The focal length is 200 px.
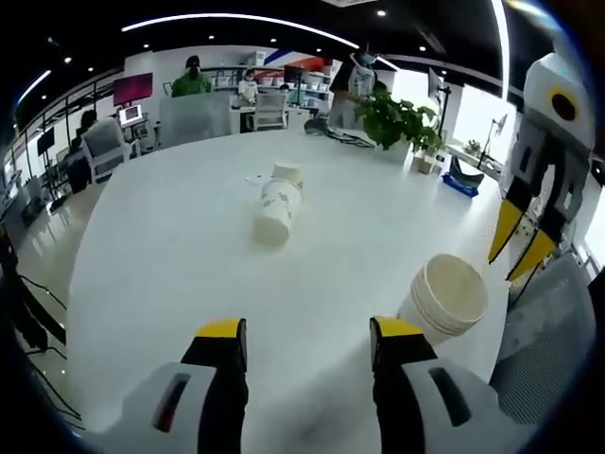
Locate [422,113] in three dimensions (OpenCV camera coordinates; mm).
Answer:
(461, -449, 611)

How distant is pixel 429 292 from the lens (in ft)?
0.398

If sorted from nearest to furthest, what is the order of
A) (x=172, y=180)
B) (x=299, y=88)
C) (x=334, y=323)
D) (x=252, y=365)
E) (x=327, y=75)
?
(x=252, y=365) → (x=334, y=323) → (x=172, y=180) → (x=299, y=88) → (x=327, y=75)

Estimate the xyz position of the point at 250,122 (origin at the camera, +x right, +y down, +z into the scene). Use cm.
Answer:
(-85.0, -155.2, 263.2)

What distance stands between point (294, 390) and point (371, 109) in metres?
0.847

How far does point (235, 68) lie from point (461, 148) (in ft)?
18.285

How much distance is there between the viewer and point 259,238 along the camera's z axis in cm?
30.2

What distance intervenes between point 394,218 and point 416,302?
0.936 ft

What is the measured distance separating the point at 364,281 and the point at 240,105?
149.19 inches

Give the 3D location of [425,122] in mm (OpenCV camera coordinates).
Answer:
(484, -421, 628)

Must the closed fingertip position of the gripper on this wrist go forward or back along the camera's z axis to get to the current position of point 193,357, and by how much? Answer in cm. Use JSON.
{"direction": "back", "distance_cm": 6.4}

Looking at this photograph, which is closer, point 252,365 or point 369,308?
point 252,365

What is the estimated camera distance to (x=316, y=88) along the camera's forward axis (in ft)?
15.660

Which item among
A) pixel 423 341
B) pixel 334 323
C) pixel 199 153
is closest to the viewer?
pixel 423 341

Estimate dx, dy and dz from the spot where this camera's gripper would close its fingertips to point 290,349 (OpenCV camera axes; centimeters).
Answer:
(-1.4, 7.5, 4.9)

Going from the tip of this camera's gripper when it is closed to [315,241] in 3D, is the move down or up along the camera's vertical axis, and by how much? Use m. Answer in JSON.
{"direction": "up", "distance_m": 0.025}

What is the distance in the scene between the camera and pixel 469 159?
7.877 feet

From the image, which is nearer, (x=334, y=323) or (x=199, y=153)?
(x=334, y=323)

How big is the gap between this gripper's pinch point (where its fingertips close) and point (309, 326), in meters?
0.094

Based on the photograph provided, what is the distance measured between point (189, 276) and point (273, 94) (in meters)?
2.946

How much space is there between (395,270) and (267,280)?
184mm

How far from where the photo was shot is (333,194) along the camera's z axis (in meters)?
0.446

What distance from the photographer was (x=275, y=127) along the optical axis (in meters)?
2.731

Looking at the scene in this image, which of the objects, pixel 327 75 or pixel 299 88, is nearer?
pixel 299 88

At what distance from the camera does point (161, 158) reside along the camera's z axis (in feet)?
1.990

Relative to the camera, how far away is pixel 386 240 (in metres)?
0.329

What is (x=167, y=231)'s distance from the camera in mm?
289
